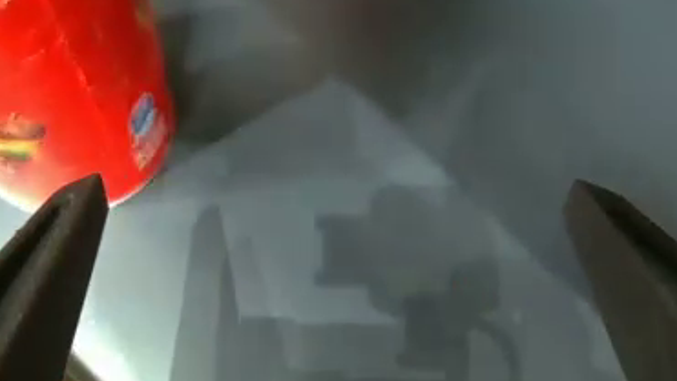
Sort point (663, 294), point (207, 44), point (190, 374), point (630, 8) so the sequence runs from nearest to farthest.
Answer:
1. point (663, 294)
2. point (190, 374)
3. point (207, 44)
4. point (630, 8)

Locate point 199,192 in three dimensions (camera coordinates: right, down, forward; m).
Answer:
(-0.050, 0.001, 0.211)

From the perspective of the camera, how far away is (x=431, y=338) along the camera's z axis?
212mm

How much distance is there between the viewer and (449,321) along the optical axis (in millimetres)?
215

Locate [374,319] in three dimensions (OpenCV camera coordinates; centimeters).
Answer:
(1.3, 4.6, 20.9)

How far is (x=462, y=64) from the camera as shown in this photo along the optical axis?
251mm

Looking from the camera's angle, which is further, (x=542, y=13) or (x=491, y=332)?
(x=542, y=13)

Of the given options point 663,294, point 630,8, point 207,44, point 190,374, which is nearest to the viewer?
point 663,294

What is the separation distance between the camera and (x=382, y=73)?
24.2 centimetres

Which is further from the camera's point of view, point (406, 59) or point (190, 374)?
point (406, 59)

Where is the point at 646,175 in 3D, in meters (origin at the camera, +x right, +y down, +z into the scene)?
(0.126, -0.006, 0.253)

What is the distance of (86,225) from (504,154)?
0.574 feet

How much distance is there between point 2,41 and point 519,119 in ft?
0.644

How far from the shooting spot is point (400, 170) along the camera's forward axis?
23.0cm

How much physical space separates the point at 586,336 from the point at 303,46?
0.154m

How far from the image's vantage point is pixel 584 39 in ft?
0.883

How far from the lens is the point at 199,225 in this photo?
0.207 metres

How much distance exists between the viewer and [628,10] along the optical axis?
280 millimetres

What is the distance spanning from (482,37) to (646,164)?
8.6 centimetres

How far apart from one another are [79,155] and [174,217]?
2.21 inches

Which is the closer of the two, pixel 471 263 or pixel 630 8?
pixel 471 263

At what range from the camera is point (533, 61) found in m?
0.260
